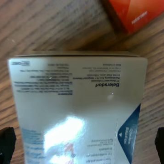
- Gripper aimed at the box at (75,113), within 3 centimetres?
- Yes.
